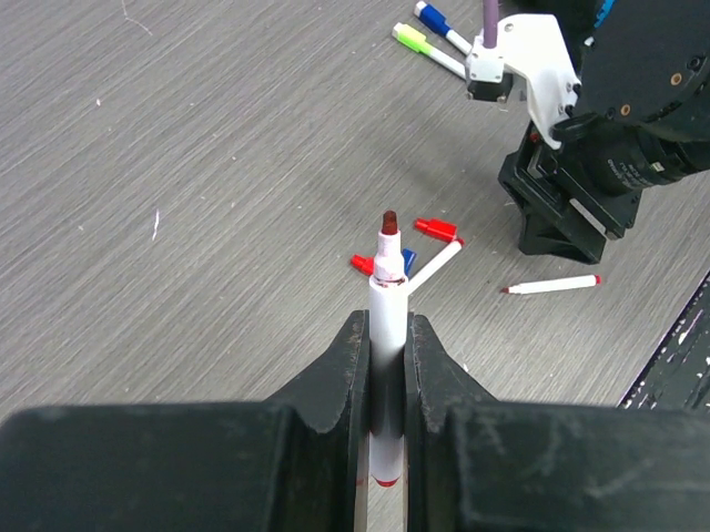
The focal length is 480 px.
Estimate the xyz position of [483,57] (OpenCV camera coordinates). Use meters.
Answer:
(0.073, -0.119, 0.267)

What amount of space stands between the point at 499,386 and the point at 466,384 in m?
0.306

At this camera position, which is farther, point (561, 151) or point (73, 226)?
point (73, 226)

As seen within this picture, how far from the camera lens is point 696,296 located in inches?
15.90

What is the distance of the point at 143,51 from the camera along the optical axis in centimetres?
43.4

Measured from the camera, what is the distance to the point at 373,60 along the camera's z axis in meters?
0.447

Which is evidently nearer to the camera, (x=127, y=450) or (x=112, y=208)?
(x=127, y=450)

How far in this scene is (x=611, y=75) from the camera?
7.94 inches

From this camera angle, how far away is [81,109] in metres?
0.416

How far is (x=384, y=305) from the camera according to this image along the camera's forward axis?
11.0 cm

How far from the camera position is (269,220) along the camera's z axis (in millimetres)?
398

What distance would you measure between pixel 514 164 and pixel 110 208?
31.0 centimetres

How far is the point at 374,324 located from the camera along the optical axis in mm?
114

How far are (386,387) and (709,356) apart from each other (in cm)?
40.4

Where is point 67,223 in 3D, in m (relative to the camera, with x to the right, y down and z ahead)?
(-0.223, -0.033, 0.388)

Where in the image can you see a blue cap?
(408, 262)

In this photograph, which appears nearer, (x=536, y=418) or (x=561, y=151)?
(x=536, y=418)

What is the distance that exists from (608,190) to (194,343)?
309mm
